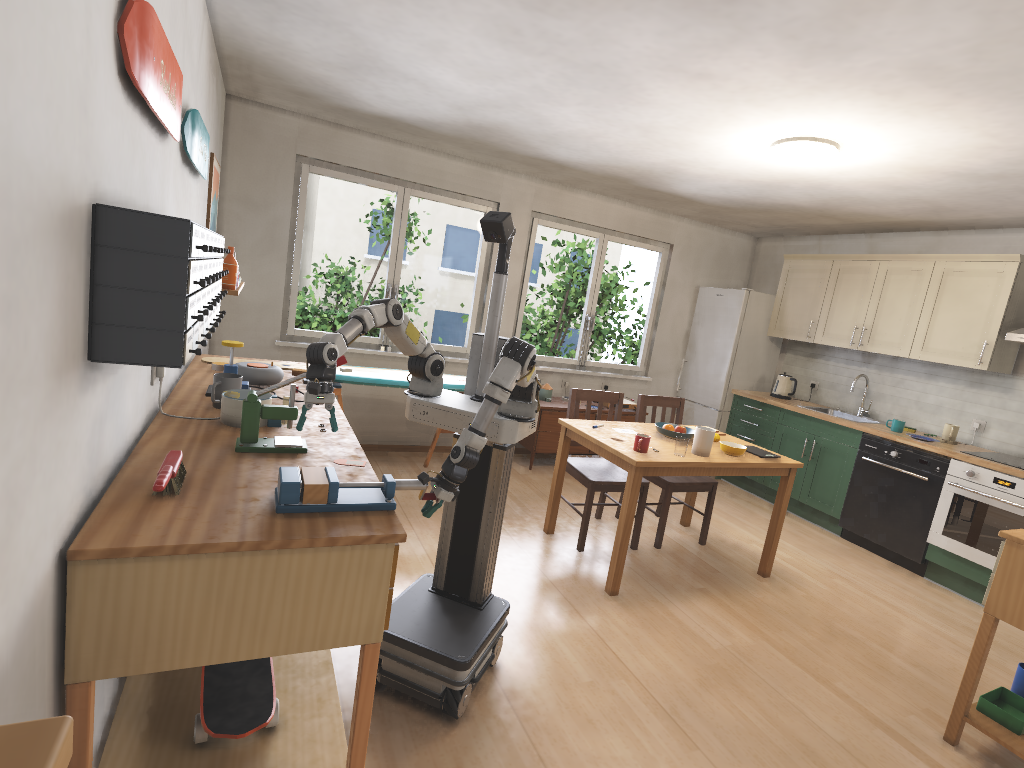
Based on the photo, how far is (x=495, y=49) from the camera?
7.616 ft

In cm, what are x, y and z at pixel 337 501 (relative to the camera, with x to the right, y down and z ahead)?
(-42.4, 28.6, 131.4)

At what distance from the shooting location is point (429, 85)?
2.870 meters

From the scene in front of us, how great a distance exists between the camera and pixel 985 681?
2.599 metres

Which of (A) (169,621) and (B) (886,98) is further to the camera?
(B) (886,98)

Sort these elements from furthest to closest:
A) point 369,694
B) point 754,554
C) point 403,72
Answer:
1. point 754,554
2. point 403,72
3. point 369,694

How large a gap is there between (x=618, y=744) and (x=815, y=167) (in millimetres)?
3194

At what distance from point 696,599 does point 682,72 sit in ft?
8.466

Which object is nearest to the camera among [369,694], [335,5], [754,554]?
[369,694]

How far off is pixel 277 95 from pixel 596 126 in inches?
81.19

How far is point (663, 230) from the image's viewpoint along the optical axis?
5280 mm

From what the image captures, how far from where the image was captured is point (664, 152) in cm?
337.5

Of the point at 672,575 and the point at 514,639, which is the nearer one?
the point at 514,639

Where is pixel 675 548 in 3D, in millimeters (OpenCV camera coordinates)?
(1075, 1082, 3556)

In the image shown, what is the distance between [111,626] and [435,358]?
1.109m

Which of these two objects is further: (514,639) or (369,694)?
(514,639)

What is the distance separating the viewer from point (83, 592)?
1008 mm

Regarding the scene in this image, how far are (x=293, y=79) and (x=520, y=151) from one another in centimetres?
153.0

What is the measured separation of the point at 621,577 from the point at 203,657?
7.022ft

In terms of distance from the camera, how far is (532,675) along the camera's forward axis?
2141mm

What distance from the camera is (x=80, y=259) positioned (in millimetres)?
974

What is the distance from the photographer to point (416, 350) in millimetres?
1791

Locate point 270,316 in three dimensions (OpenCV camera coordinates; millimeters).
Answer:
(-1788, -500, 4003)
